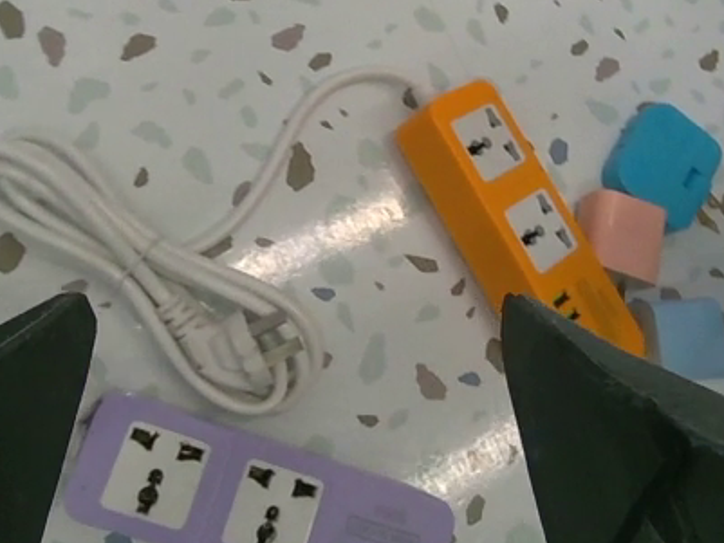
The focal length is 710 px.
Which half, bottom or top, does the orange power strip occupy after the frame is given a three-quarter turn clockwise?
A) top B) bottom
A
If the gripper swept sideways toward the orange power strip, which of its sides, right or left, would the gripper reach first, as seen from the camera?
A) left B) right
A
